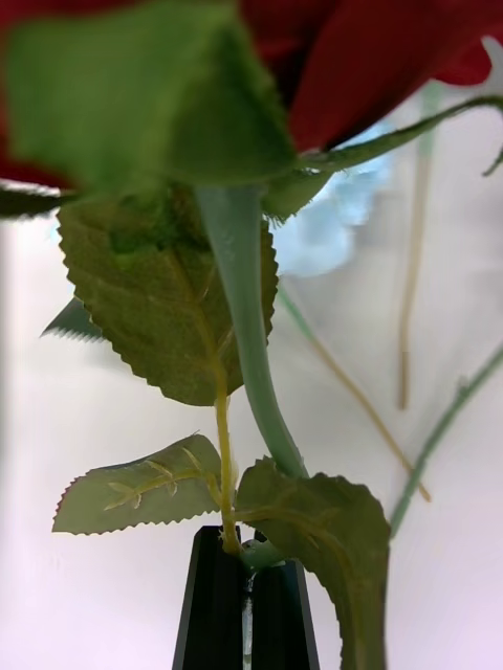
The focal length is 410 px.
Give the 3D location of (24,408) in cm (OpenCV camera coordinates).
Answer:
(-15.0, 4.9, 27.2)

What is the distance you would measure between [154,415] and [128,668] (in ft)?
0.60

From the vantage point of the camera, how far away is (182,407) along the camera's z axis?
270 mm

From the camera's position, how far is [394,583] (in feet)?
0.90

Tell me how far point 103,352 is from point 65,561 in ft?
0.49

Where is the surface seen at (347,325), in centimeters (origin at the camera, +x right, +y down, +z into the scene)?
(6.3, -0.7, 26.4)

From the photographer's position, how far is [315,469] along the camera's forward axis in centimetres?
27.0

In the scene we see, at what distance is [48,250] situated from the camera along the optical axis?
0.26 m

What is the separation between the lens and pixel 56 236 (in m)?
0.26

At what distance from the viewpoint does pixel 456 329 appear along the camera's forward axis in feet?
0.86

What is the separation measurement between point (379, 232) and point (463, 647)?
287mm

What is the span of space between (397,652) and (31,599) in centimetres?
25.5

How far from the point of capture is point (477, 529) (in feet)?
0.89

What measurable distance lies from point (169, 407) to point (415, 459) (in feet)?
0.54

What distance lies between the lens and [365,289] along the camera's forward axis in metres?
0.26

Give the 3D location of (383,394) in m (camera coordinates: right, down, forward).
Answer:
(0.087, 0.038, 0.266)

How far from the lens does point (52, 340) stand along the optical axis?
0.881ft

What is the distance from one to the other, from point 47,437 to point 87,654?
6.19 inches
